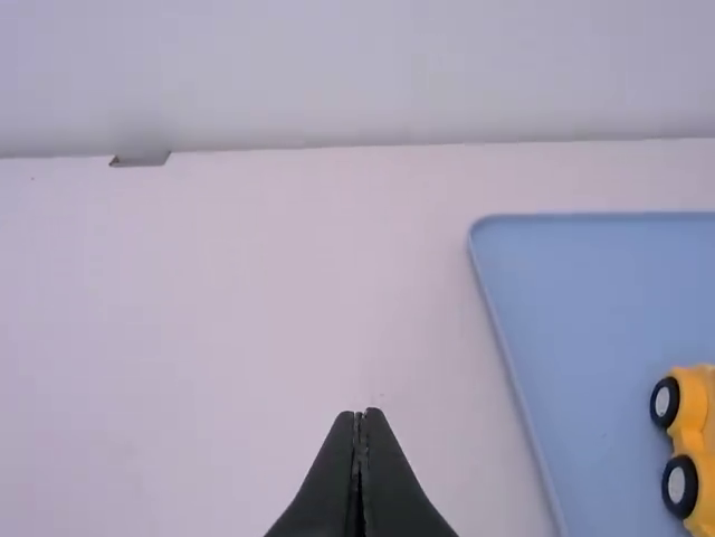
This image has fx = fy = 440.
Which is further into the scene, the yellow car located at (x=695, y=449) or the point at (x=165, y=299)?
The point at (x=165, y=299)
